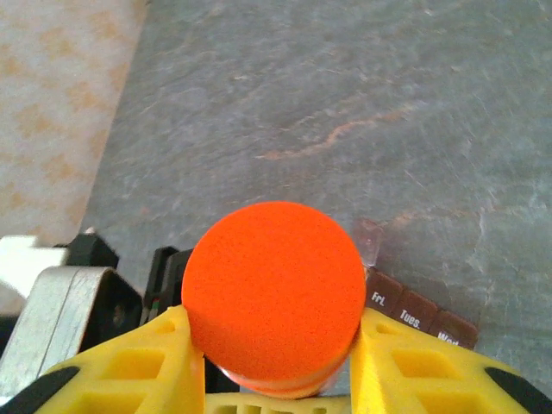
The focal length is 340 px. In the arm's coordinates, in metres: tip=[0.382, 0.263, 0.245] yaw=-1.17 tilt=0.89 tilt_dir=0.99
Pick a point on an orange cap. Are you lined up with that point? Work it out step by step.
Orange cap: pixel (273, 289)
Going straight down, the gripper lands at: (280, 330)
Error right in the picture: about 0.005 m (measured in the arm's xy plane; from this camera angle, the point appears left of the landing spot)
Error up in the picture: about 0.011 m
Picture right, in the arm's axes = (cos(yaw), sin(yaw)) = (cos(-1.17), sin(-1.17)) = (0.390, -0.921)
Picture up, in the arm's axes = (-sin(yaw), cos(yaw)) = (0.921, 0.390)
Move = error right * picture right + error up * picture up = 0.005 * (0.390, -0.921) + 0.011 * (0.921, 0.390) = (0.012, 0.000) m
Goal = tip + move = (0.382, 0.263) + (0.012, 0.000) = (0.394, 0.263) m
Length of the move = sqrt(0.012^2 + 0.000^2) = 0.012 m
Lined up (within 0.02 m)? 0.012 < 0.02, so yes
